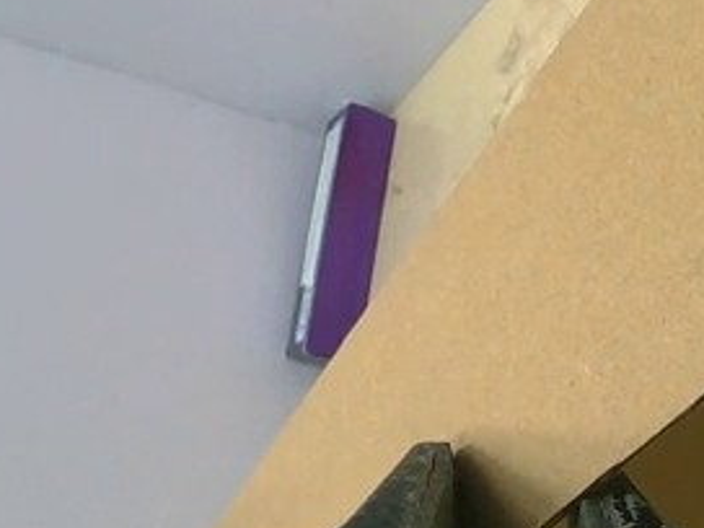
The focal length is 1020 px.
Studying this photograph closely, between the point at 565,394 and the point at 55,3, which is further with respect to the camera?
the point at 55,3

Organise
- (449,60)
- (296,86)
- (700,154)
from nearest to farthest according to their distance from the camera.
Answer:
(700,154) < (449,60) < (296,86)

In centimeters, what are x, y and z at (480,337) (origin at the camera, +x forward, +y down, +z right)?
(15.2, 1.1, 1.9)

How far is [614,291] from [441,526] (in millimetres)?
37

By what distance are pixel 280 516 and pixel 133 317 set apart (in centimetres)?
54.2

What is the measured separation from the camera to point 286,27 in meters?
0.715

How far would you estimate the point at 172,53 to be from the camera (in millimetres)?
759

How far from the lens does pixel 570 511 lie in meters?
0.128

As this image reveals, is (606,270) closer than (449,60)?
Yes

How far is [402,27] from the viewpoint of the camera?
69.7 cm

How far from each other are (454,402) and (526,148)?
0.040m

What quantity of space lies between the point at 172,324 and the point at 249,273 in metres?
0.071

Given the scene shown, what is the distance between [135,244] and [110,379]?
0.099 metres

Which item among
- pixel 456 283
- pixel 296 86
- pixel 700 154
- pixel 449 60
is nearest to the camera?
pixel 700 154

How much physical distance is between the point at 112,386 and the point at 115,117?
0.648 ft

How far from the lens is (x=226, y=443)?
73.0 cm

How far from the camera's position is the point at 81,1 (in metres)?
0.719

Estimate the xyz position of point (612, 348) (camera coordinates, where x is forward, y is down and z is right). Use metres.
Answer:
(0.124, 0.010, 0.032)

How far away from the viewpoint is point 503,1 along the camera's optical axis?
0.633 meters

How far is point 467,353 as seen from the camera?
155 mm

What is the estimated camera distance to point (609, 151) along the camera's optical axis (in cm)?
13.2

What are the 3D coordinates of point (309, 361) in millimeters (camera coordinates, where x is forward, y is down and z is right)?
(753, 71, -29)

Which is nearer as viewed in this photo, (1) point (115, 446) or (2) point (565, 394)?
(2) point (565, 394)
